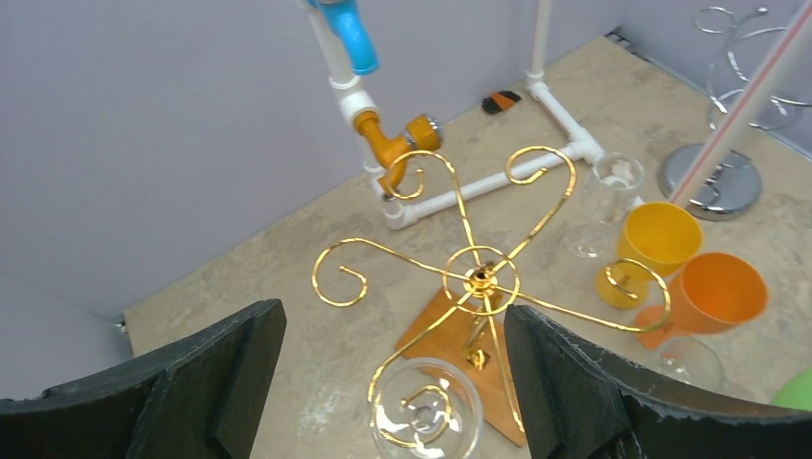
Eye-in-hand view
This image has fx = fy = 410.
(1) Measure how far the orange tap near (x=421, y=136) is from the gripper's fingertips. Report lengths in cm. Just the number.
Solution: 28.2
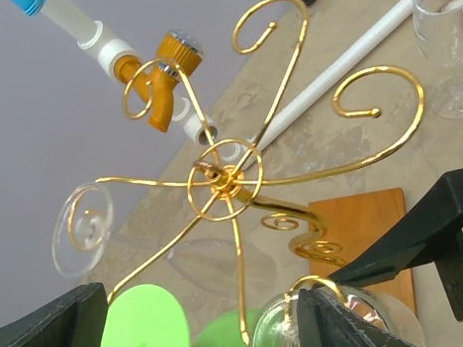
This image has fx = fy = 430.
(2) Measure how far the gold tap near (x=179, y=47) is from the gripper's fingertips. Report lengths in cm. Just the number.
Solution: 27.5
